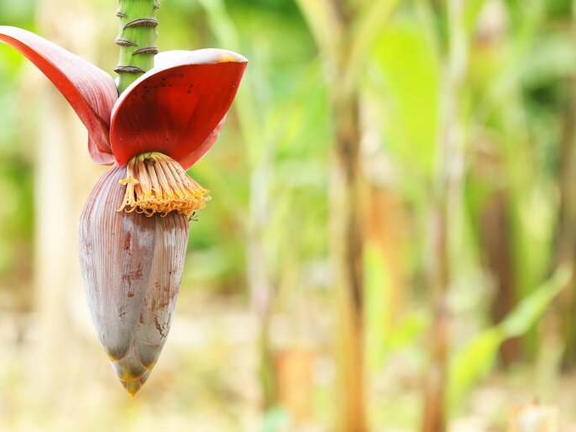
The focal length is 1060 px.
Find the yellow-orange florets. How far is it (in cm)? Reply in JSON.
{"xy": [160, 187], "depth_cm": 88.6}
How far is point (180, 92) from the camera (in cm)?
86.5
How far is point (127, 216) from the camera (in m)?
0.89
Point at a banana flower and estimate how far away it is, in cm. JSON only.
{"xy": [139, 184], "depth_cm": 87.9}
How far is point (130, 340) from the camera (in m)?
0.89
